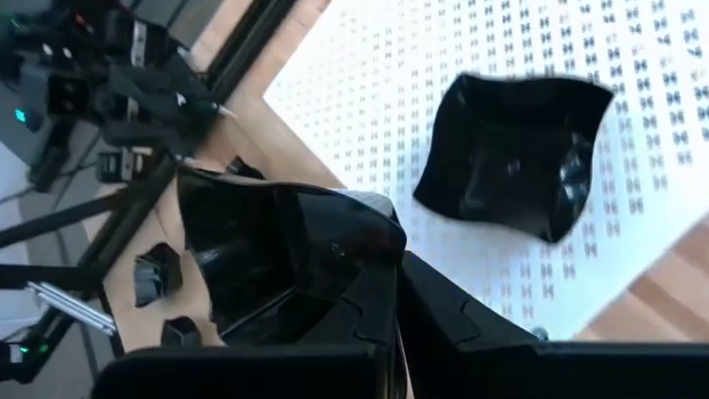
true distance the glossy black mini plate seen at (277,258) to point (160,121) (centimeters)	34.1
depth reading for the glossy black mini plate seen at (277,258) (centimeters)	12.5
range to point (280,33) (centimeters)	59.1
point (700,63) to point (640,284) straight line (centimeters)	17.8
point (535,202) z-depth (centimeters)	19.6
